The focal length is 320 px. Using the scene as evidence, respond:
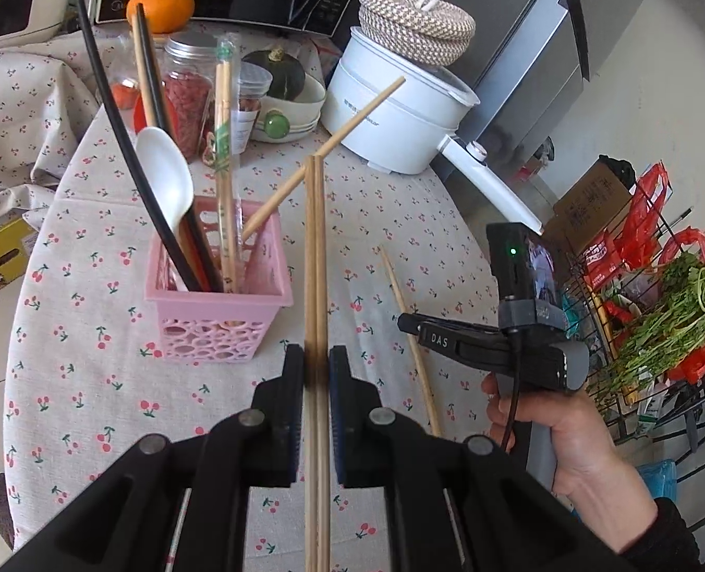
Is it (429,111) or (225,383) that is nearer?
(225,383)

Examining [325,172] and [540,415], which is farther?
[325,172]

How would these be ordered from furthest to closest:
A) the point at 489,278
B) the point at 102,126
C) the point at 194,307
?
the point at 489,278
the point at 102,126
the point at 194,307

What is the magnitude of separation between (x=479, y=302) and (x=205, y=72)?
42.8 cm

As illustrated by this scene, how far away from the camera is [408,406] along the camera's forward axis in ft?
0.91

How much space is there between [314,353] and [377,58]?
1.321 feet

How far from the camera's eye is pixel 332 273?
326 millimetres

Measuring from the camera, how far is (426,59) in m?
0.34

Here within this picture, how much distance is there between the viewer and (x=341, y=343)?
0.29 m

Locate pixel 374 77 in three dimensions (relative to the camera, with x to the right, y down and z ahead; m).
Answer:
(0.038, -0.281, 0.369)

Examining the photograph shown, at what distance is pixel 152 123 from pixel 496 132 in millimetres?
703

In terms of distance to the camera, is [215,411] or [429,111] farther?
[429,111]

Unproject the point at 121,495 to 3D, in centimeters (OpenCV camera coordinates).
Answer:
(-4.7, 4.6, 4.4)

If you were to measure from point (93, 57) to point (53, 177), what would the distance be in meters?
0.46

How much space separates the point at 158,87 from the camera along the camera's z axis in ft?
0.40

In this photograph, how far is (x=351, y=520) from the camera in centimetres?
19.6

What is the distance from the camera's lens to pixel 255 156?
371mm

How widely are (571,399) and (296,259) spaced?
0.883 feet

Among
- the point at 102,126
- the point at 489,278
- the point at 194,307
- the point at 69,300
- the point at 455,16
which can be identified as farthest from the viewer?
the point at 489,278

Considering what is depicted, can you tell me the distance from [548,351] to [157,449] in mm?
195

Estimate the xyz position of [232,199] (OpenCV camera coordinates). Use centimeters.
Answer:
(-7.2, -5.2, 18.0)

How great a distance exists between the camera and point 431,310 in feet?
1.20

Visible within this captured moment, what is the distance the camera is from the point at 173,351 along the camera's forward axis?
7.46 inches
